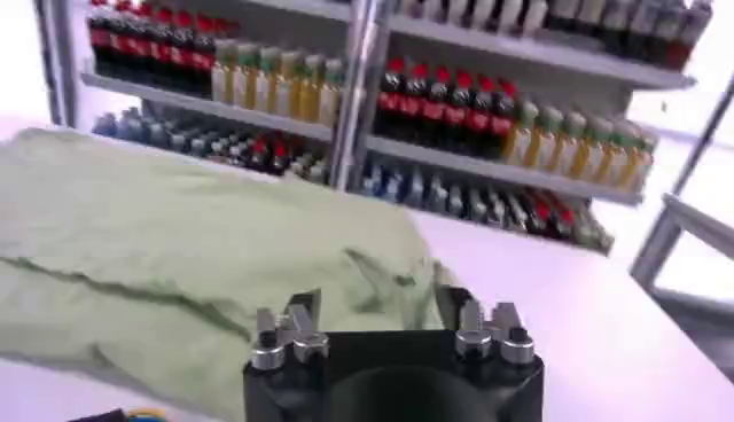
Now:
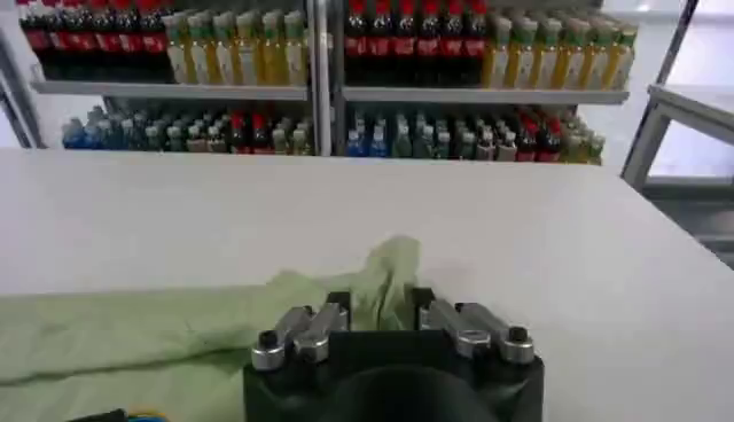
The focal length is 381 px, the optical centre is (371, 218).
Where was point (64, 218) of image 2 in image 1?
[62, 194]
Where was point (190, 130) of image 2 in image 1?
[214, 146]
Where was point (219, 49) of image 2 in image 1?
[259, 78]
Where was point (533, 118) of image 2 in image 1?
[546, 203]
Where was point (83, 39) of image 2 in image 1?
[138, 45]
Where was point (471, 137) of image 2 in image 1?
[483, 208]
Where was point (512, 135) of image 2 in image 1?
[523, 215]
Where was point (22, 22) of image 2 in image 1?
[90, 20]
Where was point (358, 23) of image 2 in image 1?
[393, 81]
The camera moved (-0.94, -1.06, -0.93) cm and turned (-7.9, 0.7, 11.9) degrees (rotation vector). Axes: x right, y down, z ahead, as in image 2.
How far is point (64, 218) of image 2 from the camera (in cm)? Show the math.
Match in image 1: (62, 194)
Lens distortion: small
With the camera's turn undone = (62, 194) rotated by (7.9, -0.7, -11.9) degrees = (48, 207)
Disparity in x = 48 - 64 = -16 px
Pixels from centre = 48 - 371 = -323 px
Depth = (focal length × move right - pixels from centre × move ahead) / disparity = (381 × (-0.94) - (-323) × (-0.93)) / (-16) = (-358.14 - 300.39) / (-16) = -658.53 / (-16) = 41.2 cm
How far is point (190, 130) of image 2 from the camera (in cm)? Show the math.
Match in image 1: (214, 146)
Lens distortion: small
With the camera's turn undone = (214, 146) rotated by (7.9, -0.7, -11.9) degrees = (186, 126)
Disparity in x = 186 - 190 = -4 px, too small to triangulate
Estimated depth ≈ 128.1 cm
